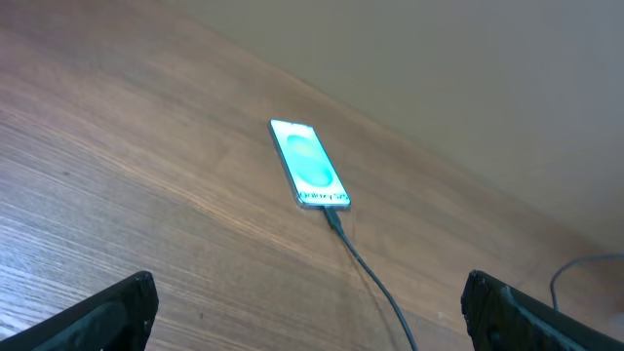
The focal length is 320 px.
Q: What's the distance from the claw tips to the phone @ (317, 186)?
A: Approx. 0.269m
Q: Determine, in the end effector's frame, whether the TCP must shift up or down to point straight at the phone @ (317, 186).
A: Down
